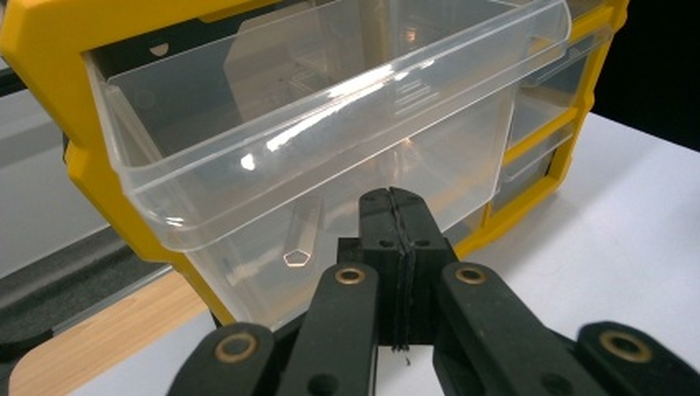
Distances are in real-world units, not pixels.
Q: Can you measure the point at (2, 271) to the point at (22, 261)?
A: 54 mm.
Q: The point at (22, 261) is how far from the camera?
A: 1179 mm.
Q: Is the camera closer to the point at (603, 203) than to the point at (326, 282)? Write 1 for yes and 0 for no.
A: 0
